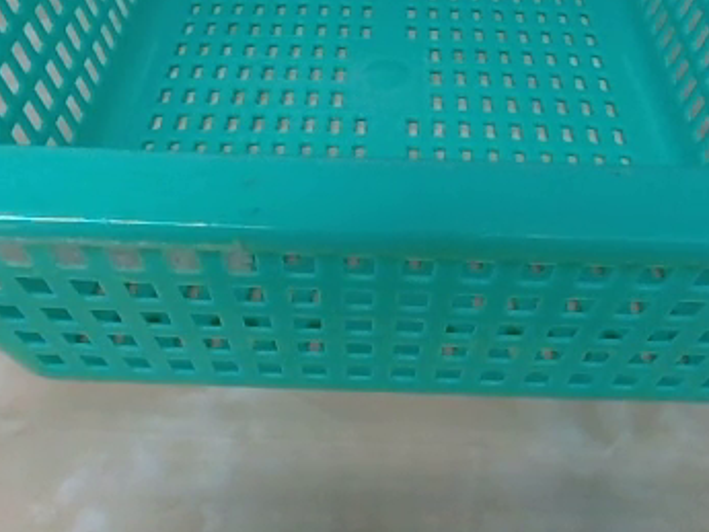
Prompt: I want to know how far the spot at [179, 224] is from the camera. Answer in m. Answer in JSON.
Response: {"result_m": 0.109}

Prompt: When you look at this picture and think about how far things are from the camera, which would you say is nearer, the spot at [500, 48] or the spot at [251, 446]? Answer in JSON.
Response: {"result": "spot at [251, 446]"}

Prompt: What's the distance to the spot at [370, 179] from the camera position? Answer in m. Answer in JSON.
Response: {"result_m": 0.113}

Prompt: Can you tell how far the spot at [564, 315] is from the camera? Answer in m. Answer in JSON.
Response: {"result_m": 0.157}

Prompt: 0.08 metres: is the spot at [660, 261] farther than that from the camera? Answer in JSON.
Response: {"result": true}

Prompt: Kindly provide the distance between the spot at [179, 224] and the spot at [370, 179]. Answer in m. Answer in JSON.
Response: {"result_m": 0.027}

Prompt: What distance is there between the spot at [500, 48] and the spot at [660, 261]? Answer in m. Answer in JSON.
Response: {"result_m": 0.218}

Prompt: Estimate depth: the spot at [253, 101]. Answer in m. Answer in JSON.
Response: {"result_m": 0.291}

